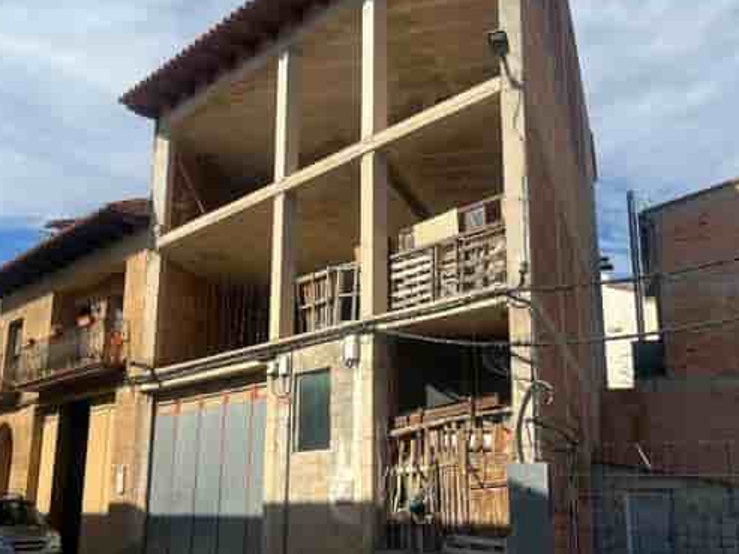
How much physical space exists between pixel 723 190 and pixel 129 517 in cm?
1633

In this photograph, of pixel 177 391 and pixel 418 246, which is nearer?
pixel 418 246

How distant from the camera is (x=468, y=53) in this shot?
16.3 m

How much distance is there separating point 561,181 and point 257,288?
8337 millimetres

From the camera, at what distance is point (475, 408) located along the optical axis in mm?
11860

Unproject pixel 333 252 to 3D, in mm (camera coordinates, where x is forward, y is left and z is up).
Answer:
(21285, 896, 625)

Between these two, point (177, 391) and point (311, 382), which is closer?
point (311, 382)

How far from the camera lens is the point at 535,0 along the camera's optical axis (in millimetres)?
14160

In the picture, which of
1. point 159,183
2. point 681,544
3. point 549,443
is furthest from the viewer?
point 159,183

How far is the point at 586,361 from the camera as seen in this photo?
18.1 m

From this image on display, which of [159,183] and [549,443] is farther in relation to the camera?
[159,183]

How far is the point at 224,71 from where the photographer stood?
18.1 m

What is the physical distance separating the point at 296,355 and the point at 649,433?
10.7 m

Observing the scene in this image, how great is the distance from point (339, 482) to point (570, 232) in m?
7.25

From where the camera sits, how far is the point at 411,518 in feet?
40.4

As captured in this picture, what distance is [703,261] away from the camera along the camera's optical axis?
21405 mm

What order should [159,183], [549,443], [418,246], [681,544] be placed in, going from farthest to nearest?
[159,183], [681,544], [418,246], [549,443]

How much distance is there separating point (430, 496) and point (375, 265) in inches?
143

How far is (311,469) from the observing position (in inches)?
541

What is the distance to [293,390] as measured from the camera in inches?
568

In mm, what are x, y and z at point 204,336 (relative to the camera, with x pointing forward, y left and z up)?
(20101, 3855, -1377)

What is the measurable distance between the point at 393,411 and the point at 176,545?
6337 mm

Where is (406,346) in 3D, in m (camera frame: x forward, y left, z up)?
(14.61, -0.65, -1.19)
